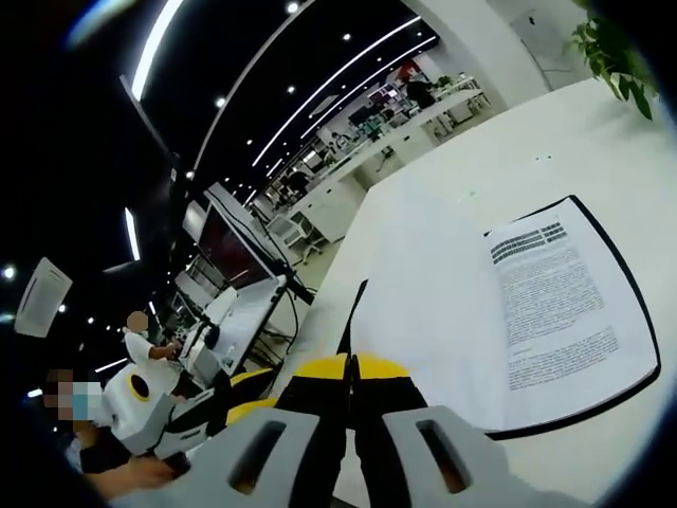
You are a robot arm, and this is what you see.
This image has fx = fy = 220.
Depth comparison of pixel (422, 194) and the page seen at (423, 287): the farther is pixel (422, 194).
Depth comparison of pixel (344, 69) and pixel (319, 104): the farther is pixel (319, 104).
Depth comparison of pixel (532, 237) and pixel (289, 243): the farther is pixel (289, 243).
